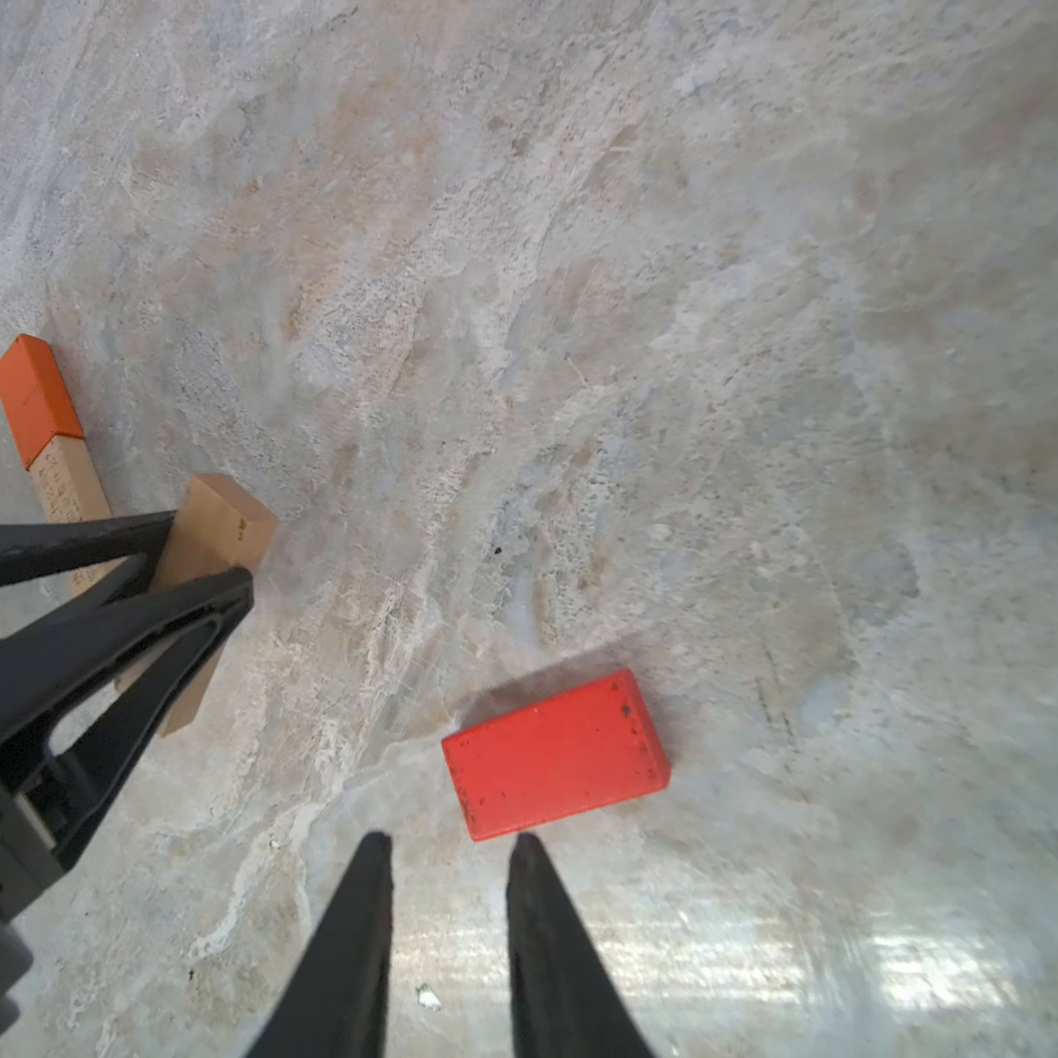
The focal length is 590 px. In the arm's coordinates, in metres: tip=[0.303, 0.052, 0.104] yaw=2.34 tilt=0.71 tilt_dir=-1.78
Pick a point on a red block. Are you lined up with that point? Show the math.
Red block: pixel (566, 758)
Spot straight below the gripper: (581, 751)
Gap right in the image: about -0.005 m
Gap up in the image: about -0.002 m
Image right, in the arm's axes = (cos(yaw), sin(yaw)) = (cos(2.34), sin(2.34)) = (-0.696, 0.718)
Image up, in the arm's axes = (-sin(yaw), cos(yaw)) = (-0.718, -0.696)
Move = gap right * image right + gap up * image up = -0.005 * (-0.696, 0.718) + (-0.002) * (-0.718, -0.696) = (0.005, -0.002) m
New position = tip + move = (0.303, 0.052) + (0.005, -0.002) = (0.308, 0.050) m
Distance to move = sqrt(0.005^2 + (-0.002)^2) = 0.005 m
Lined up (within 0.02 m)? 0.005 < 0.02, so yes
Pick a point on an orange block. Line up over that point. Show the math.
Orange block: pixel (26, 376)
Spot straight below the gripper: (581, 751)
Gap right in the image: about -0.271 m
Gap up in the image: about 0.140 m
Image right, in the arm's axes = (cos(yaw), sin(yaw)) = (cos(2.34), sin(2.34)) = (-0.696, 0.718)
Image up, in the arm's axes = (-sin(yaw), cos(yaw)) = (-0.718, -0.696)
Move = gap right * image right + gap up * image up = -0.271 * (-0.696, 0.718) + 0.140 * (-0.718, -0.696) = (0.088, -0.292) m
New position = tip + move = (0.303, 0.052) + (0.088, -0.292) = (0.391, -0.240) m
Distance to move = sqrt(0.088^2 + (-0.292)^2) = 0.305 m
Lined up already (within 0.02 m)? 0.305 >= 0.02, so no
